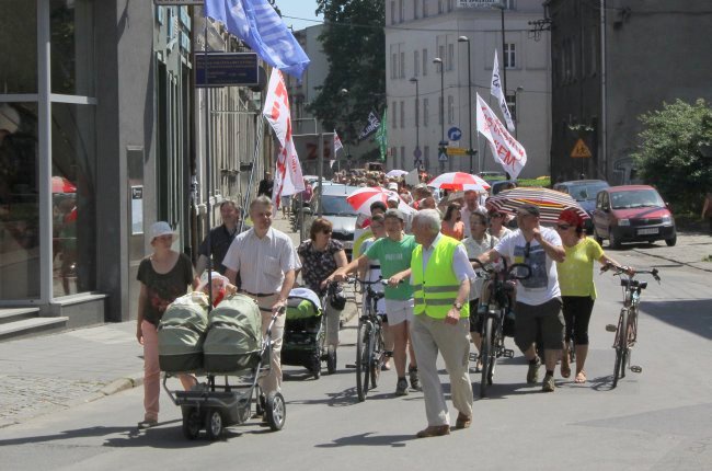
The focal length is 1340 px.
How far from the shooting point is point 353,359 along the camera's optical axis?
15617mm

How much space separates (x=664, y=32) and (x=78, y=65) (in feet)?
131

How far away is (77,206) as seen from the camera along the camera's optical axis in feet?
57.9

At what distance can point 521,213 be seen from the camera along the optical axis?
499 inches

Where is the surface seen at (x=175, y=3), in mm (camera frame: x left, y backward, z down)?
(2512, -18719, -3230)

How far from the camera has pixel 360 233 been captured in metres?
16.5

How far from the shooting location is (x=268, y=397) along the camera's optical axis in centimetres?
1043

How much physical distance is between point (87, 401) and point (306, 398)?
1996 mm

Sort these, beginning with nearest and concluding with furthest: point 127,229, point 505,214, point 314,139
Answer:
point 505,214, point 127,229, point 314,139

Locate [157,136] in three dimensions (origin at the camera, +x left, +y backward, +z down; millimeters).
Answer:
(2996, -20234, -1494)

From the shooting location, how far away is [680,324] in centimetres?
1884

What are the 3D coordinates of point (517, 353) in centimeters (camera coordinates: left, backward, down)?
(-192, -1592, 140)

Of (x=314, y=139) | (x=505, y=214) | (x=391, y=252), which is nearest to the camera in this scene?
(x=391, y=252)

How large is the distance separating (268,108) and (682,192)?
2724cm

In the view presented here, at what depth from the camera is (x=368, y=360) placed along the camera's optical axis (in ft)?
40.7

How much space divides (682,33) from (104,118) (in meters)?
39.8

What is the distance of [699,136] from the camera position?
42.9 metres

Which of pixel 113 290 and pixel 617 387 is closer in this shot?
pixel 617 387

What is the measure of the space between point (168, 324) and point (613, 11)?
46.5m

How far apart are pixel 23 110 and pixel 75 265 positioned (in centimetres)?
216

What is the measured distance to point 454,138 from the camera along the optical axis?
2345 inches

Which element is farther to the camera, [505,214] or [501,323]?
[505,214]

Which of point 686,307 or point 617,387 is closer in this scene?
point 617,387
